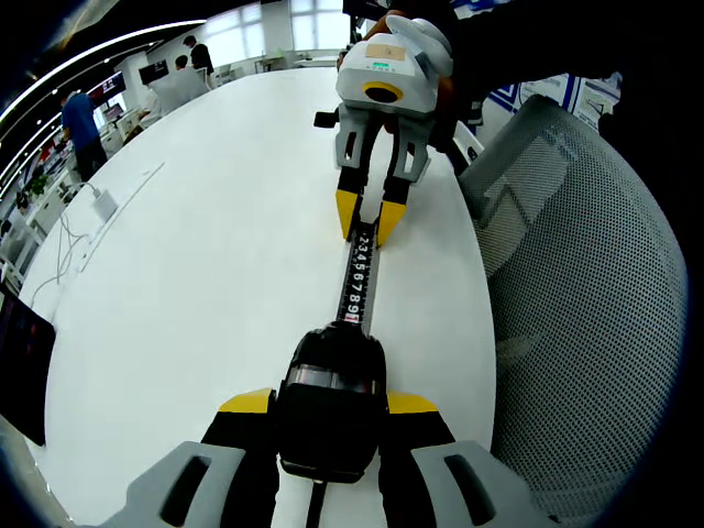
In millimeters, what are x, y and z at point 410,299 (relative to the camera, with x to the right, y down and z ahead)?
(61, 20, 192)

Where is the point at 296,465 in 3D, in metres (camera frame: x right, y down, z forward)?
(-0.017, 0.078, 0.072)

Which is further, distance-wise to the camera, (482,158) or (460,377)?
(482,158)

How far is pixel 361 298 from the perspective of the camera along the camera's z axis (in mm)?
189

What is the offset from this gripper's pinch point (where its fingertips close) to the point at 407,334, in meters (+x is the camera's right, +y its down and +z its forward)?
(0.051, -0.012, 0.060)

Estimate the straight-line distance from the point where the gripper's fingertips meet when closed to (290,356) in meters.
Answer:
0.065

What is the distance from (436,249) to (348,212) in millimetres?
96

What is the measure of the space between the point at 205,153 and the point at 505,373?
56.9 centimetres

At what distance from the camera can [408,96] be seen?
0.125 m

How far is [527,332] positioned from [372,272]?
6.33 inches

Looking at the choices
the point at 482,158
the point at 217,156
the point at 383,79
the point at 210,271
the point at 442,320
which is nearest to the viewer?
the point at 383,79

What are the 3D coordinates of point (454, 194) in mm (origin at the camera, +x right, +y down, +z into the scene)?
(157, -111, 274)

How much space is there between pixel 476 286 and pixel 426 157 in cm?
12.9

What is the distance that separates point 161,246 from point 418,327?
301 millimetres

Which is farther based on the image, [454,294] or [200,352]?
[454,294]

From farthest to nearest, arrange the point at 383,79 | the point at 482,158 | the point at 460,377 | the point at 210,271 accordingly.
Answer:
the point at 482,158 → the point at 210,271 → the point at 460,377 → the point at 383,79

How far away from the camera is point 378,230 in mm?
212

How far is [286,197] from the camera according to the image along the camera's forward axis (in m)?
0.266

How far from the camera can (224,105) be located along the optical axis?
1.959ft

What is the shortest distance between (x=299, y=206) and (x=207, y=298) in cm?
14.1

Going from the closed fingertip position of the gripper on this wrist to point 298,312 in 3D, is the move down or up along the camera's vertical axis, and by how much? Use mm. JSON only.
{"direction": "up", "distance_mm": 29}

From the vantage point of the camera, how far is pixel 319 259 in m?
0.216

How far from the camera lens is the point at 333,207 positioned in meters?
0.254

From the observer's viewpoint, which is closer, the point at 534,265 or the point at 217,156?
the point at 534,265

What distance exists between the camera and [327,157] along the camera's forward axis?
0.318m

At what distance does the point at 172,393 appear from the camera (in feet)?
0.470

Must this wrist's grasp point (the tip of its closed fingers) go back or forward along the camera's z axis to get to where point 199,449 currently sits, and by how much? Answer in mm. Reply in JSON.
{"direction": "back", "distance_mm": 67}
